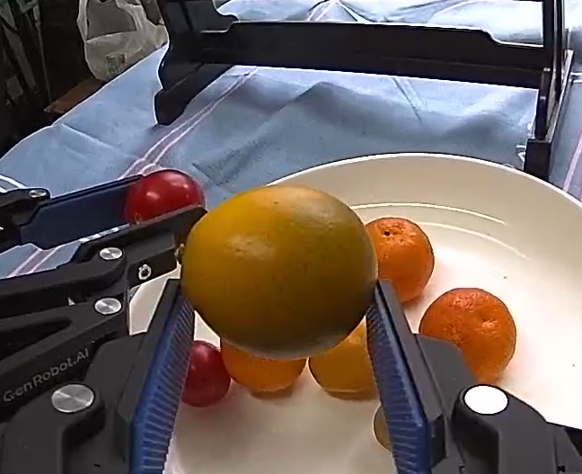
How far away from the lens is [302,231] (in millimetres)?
105

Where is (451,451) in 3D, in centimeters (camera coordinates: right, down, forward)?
(2.3, 3.1, 7.3)

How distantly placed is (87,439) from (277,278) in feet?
0.147

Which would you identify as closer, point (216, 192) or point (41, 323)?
point (41, 323)

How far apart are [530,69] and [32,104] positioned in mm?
1862

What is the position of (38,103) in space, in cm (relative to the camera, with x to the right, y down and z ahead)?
(-91.2, -45.5, 180.2)

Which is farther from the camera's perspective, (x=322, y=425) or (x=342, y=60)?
(x=342, y=60)

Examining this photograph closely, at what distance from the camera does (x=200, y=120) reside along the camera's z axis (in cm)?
47.3

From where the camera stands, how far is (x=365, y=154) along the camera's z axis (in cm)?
39.9

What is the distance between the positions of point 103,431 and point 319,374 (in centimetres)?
17.4

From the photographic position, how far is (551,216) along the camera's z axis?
26.9 cm

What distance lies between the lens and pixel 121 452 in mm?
72

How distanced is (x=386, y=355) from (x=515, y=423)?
1.21 inches

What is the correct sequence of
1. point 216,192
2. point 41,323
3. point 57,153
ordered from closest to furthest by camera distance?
point 41,323 < point 216,192 < point 57,153

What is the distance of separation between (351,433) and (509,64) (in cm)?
27.5

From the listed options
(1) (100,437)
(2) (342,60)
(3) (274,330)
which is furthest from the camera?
(2) (342,60)

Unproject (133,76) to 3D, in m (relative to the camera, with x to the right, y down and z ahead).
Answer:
(-0.171, -0.170, 0.564)

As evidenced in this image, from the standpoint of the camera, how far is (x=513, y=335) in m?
0.223

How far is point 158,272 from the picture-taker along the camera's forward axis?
0.176m

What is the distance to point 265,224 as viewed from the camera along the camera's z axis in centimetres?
10.5

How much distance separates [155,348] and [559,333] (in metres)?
0.211

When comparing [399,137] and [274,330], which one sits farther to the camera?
[399,137]

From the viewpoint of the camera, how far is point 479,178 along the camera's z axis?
30.1 cm
